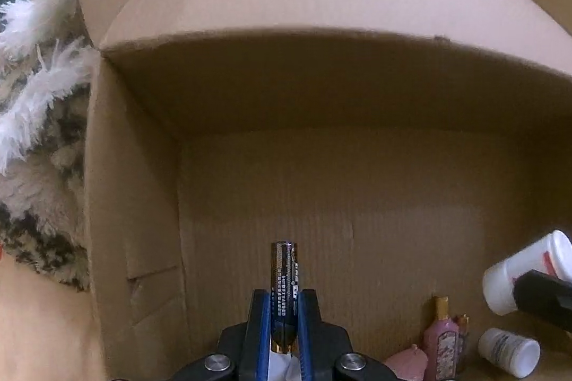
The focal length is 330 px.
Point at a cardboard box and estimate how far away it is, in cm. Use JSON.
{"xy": [340, 71], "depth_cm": 12.2}
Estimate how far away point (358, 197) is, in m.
0.198
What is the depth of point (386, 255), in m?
0.196
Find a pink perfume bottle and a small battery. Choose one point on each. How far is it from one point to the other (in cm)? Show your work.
Pink perfume bottle: pixel (441, 336), depth ≈ 18.2 cm
Small battery: pixel (285, 262), depth ≈ 11.7 cm
Difference across the image ≈ 11.8 cm
Depth difference = 18.2 - 11.7 = 6.5 cm
Straight-line distance = sqrt(difference across the image^2 + depth difference^2) = sqrt(11.8^2 + 6.5^2) = 13.5 cm
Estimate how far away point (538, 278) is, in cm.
10.6
